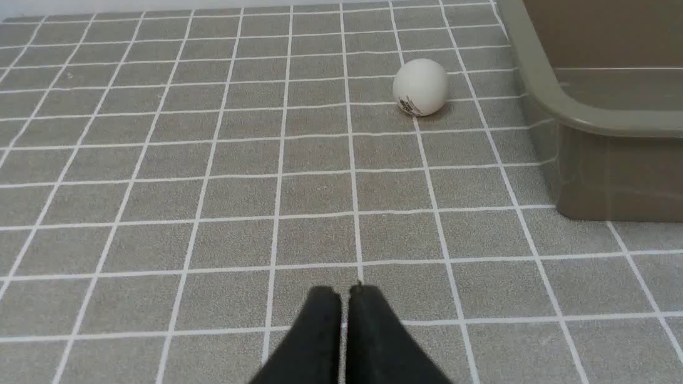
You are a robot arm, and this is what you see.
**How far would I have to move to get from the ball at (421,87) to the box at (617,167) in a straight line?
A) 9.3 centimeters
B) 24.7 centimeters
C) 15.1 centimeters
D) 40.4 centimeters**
C)

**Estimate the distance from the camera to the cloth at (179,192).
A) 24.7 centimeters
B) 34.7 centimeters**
B)

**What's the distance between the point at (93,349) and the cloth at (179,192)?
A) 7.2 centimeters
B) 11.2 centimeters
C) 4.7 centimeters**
B)

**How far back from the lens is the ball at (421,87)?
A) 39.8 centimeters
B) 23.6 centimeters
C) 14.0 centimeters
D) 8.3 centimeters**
A)

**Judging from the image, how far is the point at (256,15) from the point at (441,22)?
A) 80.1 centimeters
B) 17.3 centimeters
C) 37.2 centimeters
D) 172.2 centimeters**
B)

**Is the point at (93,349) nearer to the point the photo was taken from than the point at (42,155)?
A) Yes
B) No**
A)

